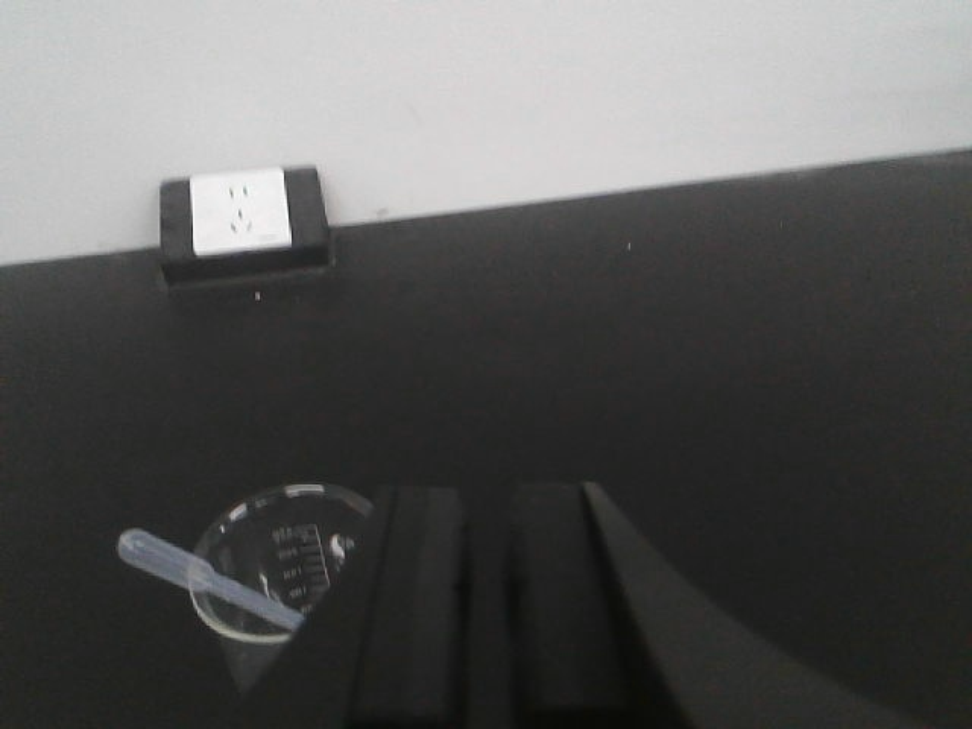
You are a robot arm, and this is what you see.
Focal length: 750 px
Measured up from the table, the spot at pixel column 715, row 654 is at 10 in.
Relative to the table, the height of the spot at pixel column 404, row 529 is 10 in.
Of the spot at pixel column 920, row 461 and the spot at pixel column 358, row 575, the spot at pixel column 920, row 461 is lower.
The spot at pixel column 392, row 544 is 10 in above the table.
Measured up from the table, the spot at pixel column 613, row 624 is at 10 in.
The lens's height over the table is 13 in.
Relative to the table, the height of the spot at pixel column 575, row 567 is 10 in.
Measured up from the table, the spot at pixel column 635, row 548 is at 10 in.
